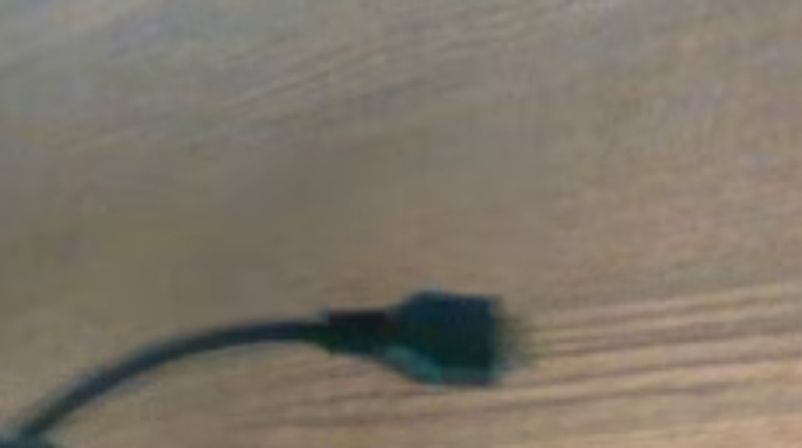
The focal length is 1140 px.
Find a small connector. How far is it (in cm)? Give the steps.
Pixel: (443, 337)
Endpoints: (422, 292), (422, 379)
Size in pixels = 379 - 292 = 87 px
Actual size: about 3.7 cm
Depth = focal length * actual size / size in pixels = 1140 * 3.7 / 87 = 48.5 cm
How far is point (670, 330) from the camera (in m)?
0.410
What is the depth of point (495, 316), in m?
0.453
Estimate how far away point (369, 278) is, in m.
0.494
